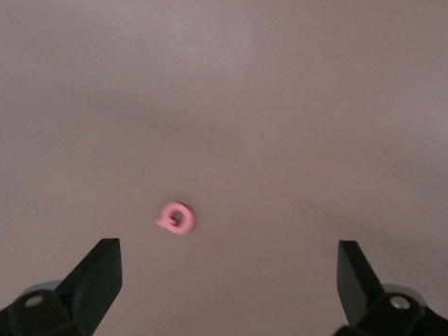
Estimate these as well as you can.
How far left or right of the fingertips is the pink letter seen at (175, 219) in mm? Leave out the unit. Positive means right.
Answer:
-73
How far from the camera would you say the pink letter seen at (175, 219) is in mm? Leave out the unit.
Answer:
395
